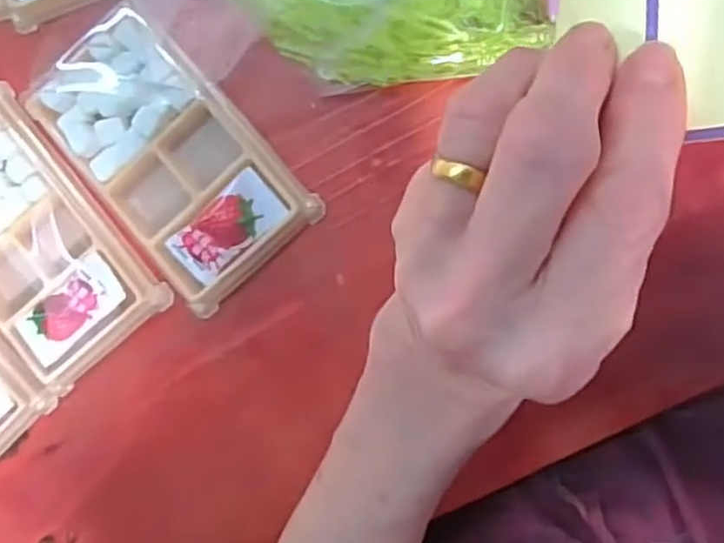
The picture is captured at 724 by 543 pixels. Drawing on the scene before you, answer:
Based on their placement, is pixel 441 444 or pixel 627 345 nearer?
pixel 441 444

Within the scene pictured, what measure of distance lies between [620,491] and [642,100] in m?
0.24

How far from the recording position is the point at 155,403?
35.5cm

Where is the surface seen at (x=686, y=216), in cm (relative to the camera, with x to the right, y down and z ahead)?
(14.0, -2.5, 29.4)

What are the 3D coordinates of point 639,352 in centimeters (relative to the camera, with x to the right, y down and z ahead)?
(12.1, 3.3, 30.5)

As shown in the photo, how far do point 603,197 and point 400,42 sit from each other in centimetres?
16.4

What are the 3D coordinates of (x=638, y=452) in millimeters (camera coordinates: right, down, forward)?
(133, 84, 343)

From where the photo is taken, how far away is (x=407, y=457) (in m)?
0.23

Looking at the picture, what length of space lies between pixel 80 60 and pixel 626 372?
0.29m

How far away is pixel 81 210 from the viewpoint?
1.071 feet

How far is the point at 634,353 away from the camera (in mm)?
306

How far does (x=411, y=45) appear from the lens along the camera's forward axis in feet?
0.92

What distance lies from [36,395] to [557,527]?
0.26m

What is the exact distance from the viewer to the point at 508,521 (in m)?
0.36

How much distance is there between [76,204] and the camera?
0.33 metres

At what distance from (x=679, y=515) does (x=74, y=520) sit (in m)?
0.29

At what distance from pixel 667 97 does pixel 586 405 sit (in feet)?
0.62

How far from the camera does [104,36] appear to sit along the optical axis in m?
0.31

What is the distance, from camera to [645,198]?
141mm
